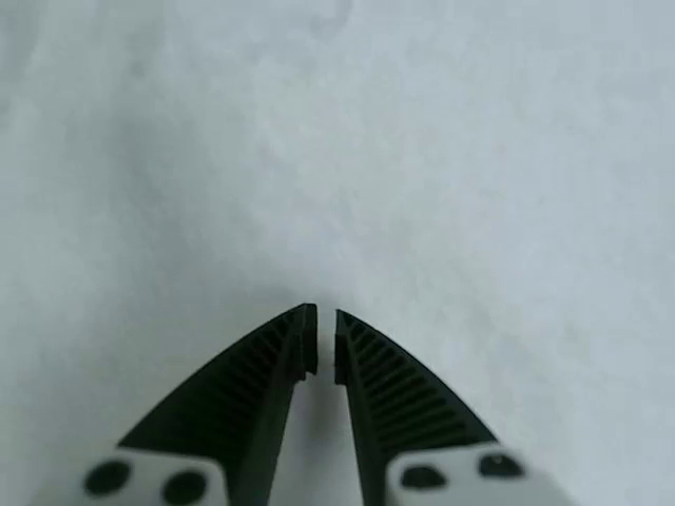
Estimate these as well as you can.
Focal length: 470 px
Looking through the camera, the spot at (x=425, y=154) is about 14.0 cm away.
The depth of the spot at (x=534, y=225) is 13.4 cm.
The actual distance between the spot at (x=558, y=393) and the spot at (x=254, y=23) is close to 14.1 cm.
